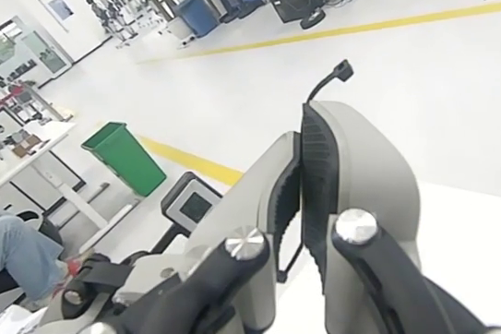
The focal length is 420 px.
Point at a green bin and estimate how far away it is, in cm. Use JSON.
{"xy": [113, 144], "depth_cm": 243.2}
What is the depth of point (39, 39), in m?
6.276
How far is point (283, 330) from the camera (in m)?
0.469
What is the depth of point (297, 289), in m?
0.506
